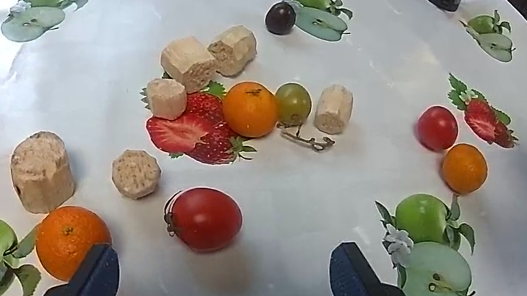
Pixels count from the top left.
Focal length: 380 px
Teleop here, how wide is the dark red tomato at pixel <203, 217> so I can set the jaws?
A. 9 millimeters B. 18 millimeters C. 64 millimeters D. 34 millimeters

D

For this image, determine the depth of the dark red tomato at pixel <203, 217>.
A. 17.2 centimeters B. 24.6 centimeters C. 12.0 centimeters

A

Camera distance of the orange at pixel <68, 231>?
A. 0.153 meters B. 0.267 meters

A

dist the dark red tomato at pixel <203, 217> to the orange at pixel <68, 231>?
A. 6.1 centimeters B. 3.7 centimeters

A

